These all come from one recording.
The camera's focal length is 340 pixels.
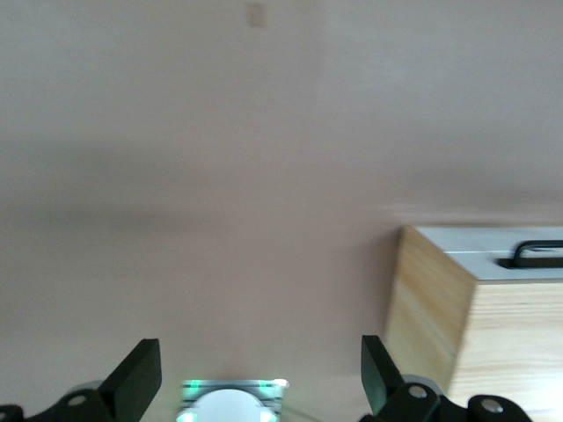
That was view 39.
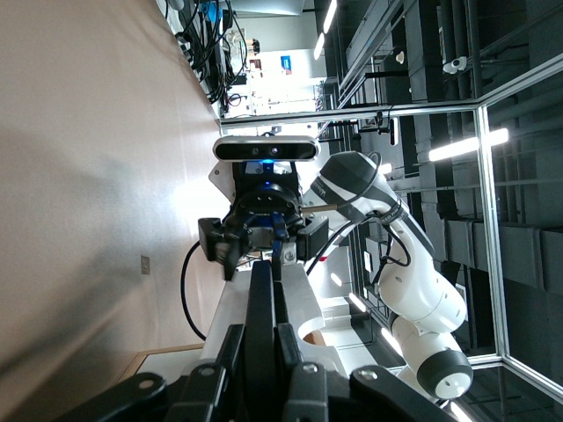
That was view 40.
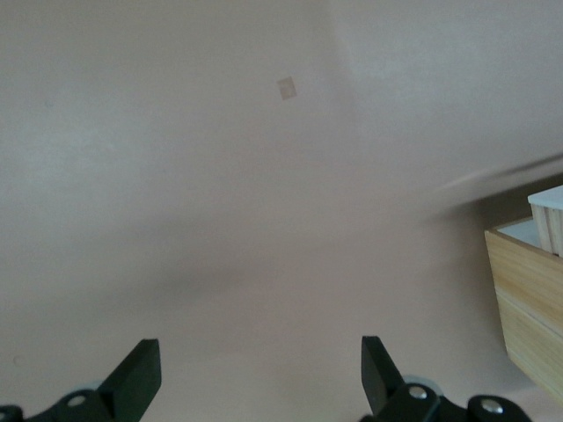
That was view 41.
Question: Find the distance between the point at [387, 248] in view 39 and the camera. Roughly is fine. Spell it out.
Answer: six hundred eight millimetres

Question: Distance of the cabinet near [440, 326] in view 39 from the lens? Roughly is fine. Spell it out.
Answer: four hundred seventy-five millimetres

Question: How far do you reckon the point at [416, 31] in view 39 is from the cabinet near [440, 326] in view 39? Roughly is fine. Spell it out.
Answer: four hundred twenty-five millimetres

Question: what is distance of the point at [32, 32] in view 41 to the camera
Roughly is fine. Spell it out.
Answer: five hundred seven millimetres

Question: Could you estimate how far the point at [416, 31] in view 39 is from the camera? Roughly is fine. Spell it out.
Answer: four hundred ninety-one millimetres

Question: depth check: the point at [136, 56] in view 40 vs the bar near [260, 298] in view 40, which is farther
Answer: the point at [136, 56] in view 40

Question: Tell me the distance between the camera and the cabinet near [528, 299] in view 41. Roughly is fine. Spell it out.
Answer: five hundred millimetres

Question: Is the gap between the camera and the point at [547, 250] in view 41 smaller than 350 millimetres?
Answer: no

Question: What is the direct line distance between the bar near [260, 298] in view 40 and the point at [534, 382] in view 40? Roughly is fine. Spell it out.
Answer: one thousand six hundred sixty-six millimetres

